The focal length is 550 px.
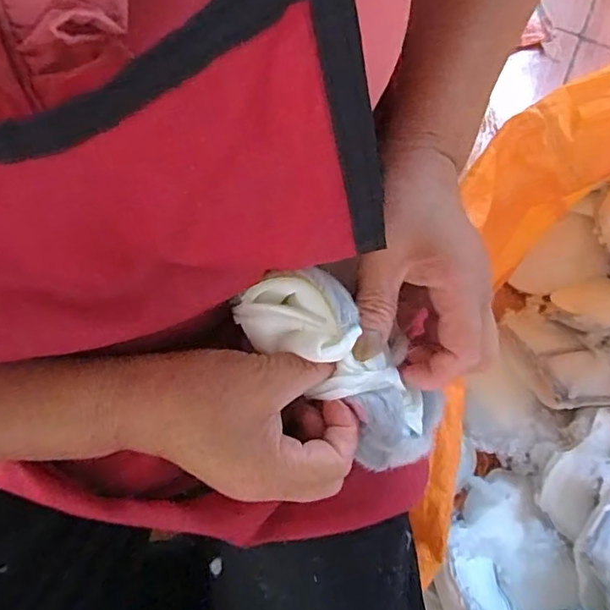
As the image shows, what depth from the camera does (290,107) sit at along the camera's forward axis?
17.0cm

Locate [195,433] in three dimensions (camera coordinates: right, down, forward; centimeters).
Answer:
(-5.1, 6.0, 25.9)

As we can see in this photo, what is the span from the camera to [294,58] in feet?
0.519

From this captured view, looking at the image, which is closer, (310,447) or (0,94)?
(0,94)

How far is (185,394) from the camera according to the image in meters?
0.261

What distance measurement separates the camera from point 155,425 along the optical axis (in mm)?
259

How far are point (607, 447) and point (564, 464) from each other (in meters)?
0.051

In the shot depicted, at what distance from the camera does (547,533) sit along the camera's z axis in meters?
0.634

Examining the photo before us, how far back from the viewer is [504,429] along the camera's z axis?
68.9 cm

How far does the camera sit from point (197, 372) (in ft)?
0.873

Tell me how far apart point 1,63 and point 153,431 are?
0.551ft

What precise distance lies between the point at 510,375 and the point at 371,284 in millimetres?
497

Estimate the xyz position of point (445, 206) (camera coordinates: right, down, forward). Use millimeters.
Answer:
(75, -53, 289)

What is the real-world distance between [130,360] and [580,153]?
19.37 inches

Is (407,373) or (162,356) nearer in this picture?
(162,356)

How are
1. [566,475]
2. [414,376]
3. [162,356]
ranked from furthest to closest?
[566,475] → [414,376] → [162,356]

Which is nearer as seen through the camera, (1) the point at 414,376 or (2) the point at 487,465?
(1) the point at 414,376

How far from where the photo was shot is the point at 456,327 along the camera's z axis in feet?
0.927

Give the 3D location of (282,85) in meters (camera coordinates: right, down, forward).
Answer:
(-0.007, -0.065, 0.164)

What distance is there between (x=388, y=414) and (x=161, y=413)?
0.377 ft

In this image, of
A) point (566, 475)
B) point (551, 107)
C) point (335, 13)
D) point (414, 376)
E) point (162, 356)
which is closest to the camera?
point (335, 13)

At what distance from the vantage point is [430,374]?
0.955ft
